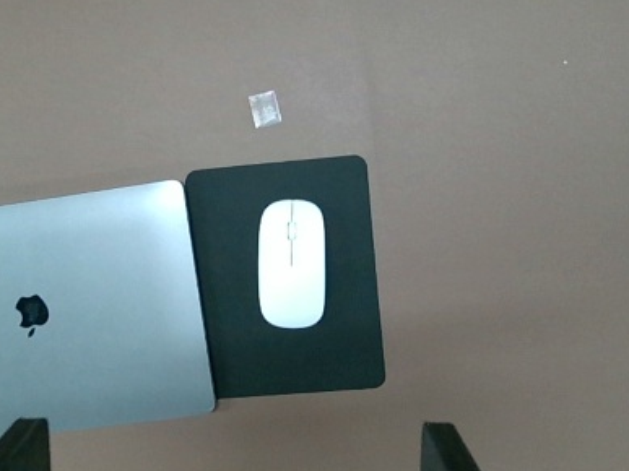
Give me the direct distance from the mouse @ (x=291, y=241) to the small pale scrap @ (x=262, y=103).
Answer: 12 cm
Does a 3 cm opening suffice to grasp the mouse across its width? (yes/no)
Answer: No
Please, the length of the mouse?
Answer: 11 cm
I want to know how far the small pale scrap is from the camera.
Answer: 56 cm
